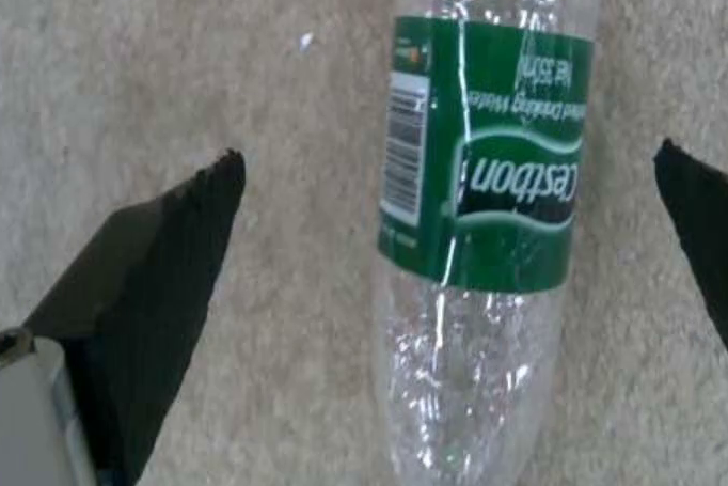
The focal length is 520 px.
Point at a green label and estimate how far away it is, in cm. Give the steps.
Pixel: (488, 98)
Opposite edges: (386, 147), (579, 166)
Size in the image = √((579 − 386)² + (166 − 147)²) = 194 px
True size ≈ 5.4 cm
Distance from the camera = focal length × true size ÷ size in the image = 520 × 5.4 ÷ 194 = 14.5 cm
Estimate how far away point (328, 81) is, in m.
0.213
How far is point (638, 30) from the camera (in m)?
0.179
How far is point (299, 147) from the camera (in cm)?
21.8
